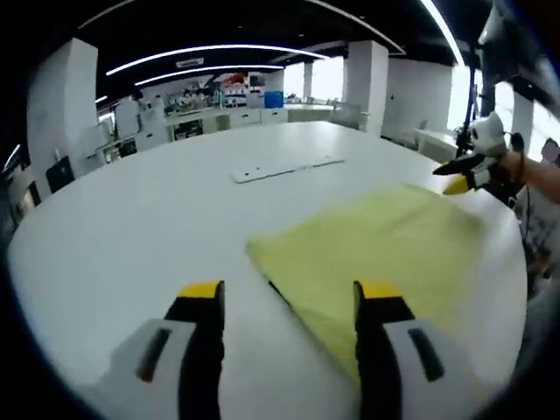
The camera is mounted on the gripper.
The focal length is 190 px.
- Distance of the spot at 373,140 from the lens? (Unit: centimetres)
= 70.3
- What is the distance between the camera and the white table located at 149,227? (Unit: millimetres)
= 227
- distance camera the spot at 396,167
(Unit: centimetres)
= 45.1
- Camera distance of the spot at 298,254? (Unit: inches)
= 7.7
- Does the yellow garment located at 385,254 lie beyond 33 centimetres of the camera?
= No.
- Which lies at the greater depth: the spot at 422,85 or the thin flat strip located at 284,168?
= spot at 422,85
